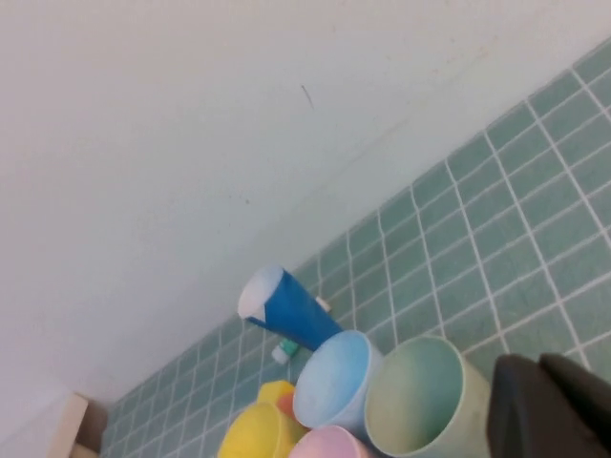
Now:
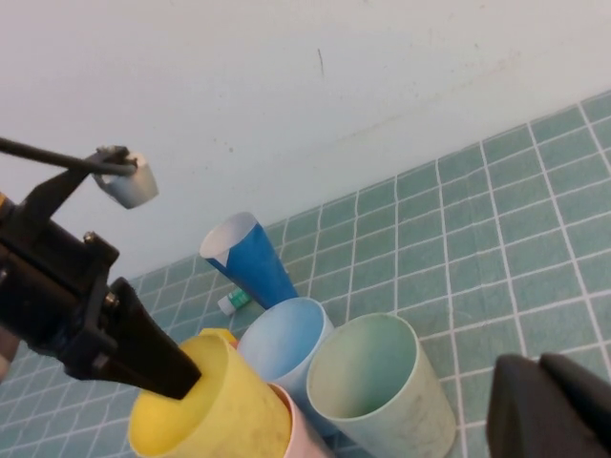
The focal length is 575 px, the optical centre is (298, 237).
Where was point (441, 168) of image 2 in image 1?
[452, 166]
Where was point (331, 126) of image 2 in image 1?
[334, 156]
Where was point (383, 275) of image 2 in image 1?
[421, 290]
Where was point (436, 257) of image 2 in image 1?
[468, 259]
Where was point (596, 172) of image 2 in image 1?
[604, 133]
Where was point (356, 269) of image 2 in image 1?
[394, 289]
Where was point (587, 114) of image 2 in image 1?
[581, 76]
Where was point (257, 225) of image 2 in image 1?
[285, 274]
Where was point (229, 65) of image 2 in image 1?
[222, 127]
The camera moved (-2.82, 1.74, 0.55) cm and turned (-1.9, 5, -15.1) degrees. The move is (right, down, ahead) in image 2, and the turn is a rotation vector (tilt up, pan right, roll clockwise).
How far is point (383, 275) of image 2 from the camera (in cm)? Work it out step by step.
In image 1: (421, 290)
Lens distortion: small
Without the rotation = (421, 290) rotated by (1.9, -5, 15.1) degrees = (354, 294)
Disparity in x = 354 − 383 = -29 px
Pixels from centre = 354 − 298 = 56 px
Depth = (focal length × move right − pixels from centre × move ahead) ÷ disparity = (575 × (-2.82) − 56 × 0.55) ÷ (-29) = (-1621.5 − 30.8) ÷ (-29) = -1652.3 ÷ (-29) = 57.0 cm
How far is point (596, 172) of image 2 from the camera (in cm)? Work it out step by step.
In image 1: (604, 133)
Lens distortion: small
Without the rotation = (604, 133) rotated by (1.9, -5, 15.1) degrees = (562, 192)
Disparity in x = 562 − 596 = -34 px
Pixels from centre = 562 − 298 = 264 px
Depth = (focal length × move right − pixels from centre × move ahead) ÷ disparity = (575 × (-2.82) − 264 × 0.55) ÷ (-34) = (-1621.5 − 145.2) ÷ (-34) = -1766.7 ÷ (-34) = 52.0 cm
